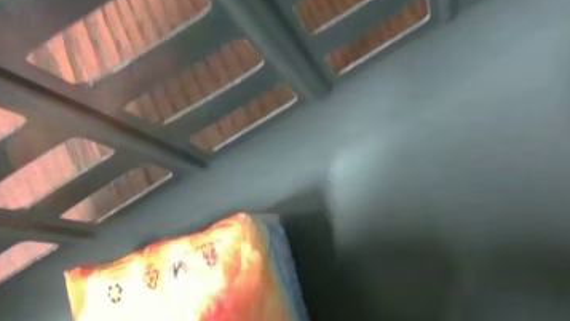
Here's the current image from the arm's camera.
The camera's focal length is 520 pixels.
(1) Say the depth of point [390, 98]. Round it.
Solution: Close to 5 inches.
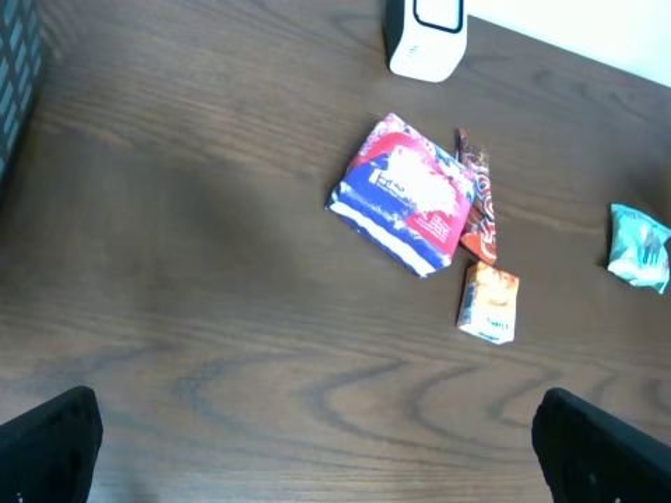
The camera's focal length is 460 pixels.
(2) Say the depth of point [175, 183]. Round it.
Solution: Close to 17 inches.
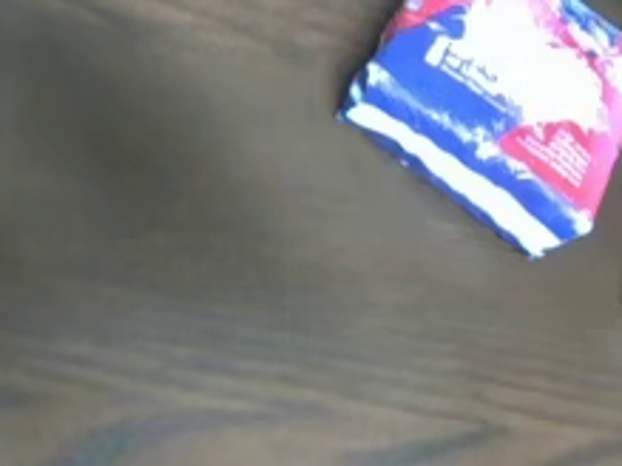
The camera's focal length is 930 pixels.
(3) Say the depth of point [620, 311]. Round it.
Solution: Close to 20 inches.
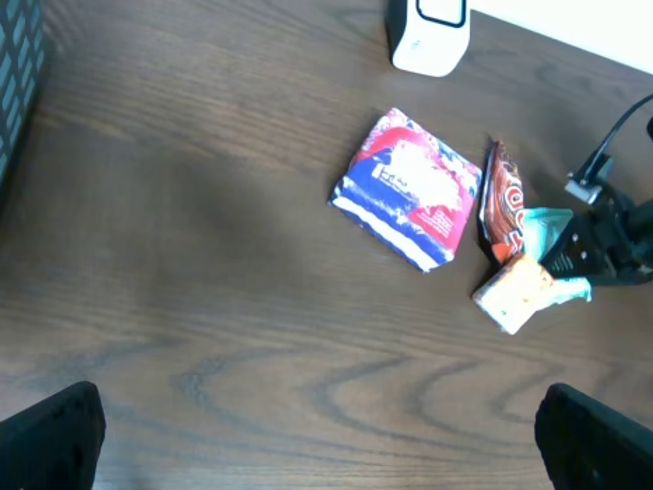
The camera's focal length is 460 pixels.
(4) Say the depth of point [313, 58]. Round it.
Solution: Close to 21 inches.
